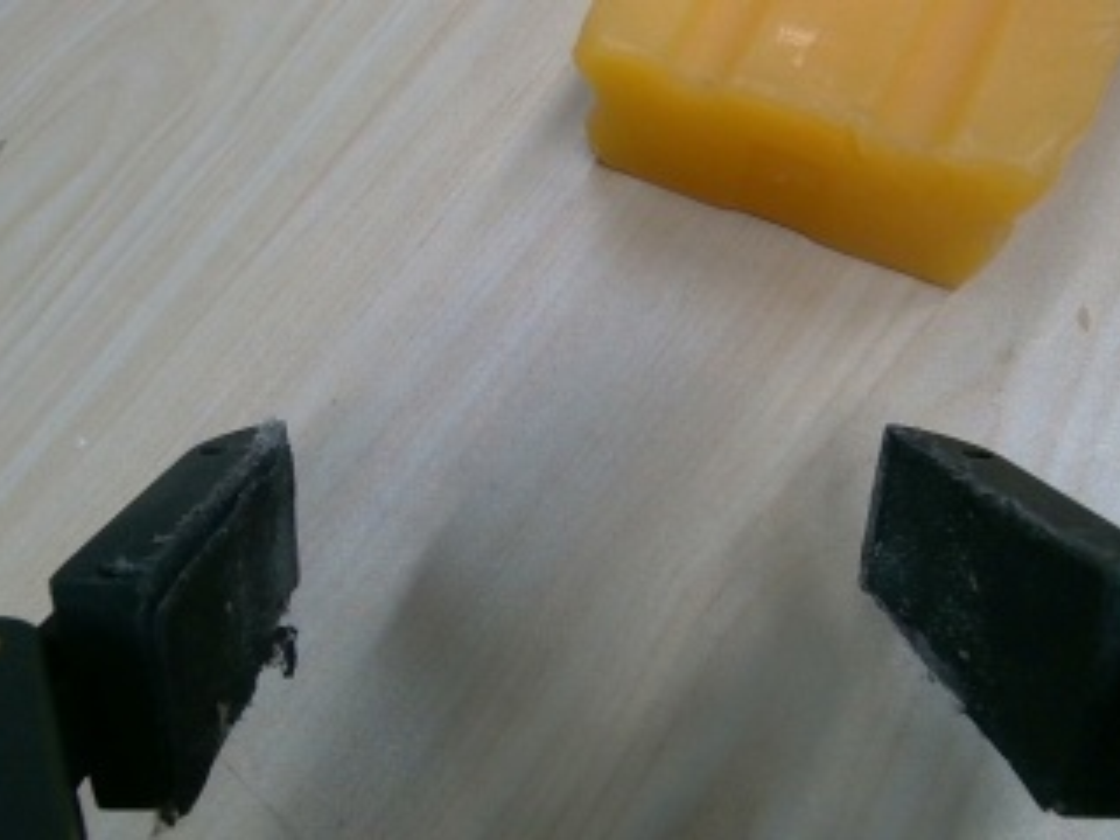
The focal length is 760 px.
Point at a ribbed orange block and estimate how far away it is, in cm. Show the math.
Location: (876, 120)
Endpoints: (593, 143), (1076, 143)
Size in pixels = 1076 − 593 = 483 px
True size ≈ 7.1 cm
Depth = focal length × true size ÷ size in pixels = 760 × 7.1 ÷ 483 = 11.2 cm
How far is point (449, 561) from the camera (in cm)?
12.6
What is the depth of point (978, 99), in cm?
10.1
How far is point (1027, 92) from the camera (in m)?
0.100
